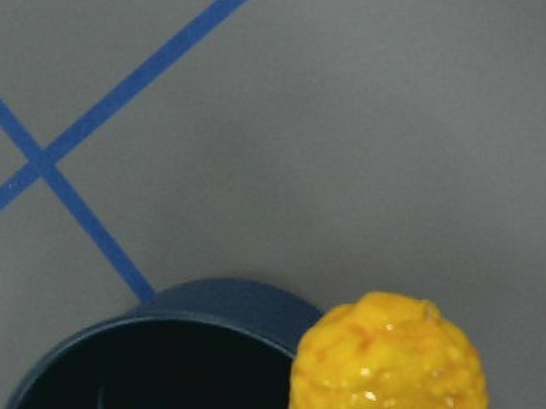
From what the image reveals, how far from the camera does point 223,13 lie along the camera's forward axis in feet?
1.056

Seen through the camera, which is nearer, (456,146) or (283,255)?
(456,146)

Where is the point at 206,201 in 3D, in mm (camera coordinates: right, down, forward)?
(-34, -1, 337)

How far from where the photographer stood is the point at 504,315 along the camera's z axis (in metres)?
0.314

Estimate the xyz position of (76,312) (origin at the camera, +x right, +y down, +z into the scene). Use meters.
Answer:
(-0.106, 0.059, 0.360)

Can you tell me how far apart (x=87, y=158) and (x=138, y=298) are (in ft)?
0.259

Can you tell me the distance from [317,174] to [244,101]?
5.2cm

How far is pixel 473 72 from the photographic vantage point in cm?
30.3

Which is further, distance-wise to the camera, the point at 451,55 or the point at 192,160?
the point at 192,160

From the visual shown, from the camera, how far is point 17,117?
1.151 feet

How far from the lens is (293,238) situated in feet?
1.083

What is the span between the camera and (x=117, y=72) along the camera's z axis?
337mm

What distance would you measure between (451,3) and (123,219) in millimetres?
198

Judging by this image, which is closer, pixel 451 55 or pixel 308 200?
pixel 451 55

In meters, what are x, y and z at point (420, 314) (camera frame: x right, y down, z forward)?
(0.036, 0.027, 0.159)

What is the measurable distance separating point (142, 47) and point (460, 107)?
16.1cm

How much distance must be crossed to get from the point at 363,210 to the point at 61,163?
0.527 ft

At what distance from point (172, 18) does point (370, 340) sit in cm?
22.8

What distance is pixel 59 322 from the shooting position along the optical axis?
0.363 meters

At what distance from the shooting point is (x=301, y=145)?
0.323 metres

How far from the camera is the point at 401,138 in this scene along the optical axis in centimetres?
31.3
